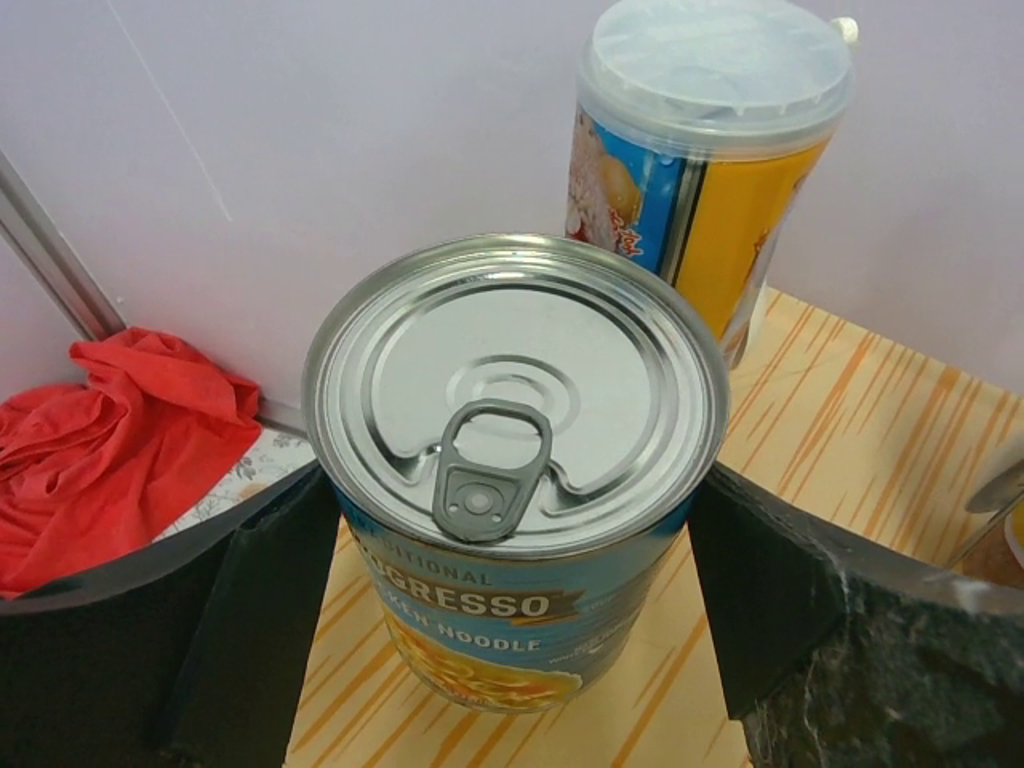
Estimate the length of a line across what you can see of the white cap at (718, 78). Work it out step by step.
Real size ≈ 6.3 cm
Edges: (580, 78), (852, 78)
Size in pixels = 852 − 580 = 272 px
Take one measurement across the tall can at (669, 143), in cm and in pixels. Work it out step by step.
Real size ≈ 5.7 cm
Edges: (578, 104), (794, 197)
Size in pixels = √((794 − 578)² + (197 − 104)²) = 235 px
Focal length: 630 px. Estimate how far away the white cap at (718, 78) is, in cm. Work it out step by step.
Distance from the camera = focal length × real size ÷ size in pixels = 630 × 6.3 ÷ 272 = 14.6 cm
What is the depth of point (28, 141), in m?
0.48
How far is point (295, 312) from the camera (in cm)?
52.2
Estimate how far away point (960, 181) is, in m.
0.27
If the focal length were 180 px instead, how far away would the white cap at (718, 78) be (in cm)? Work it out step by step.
Distance from the camera = focal length × real size ÷ size in pixels = 180 × 6.3 ÷ 272 = 4.2 cm
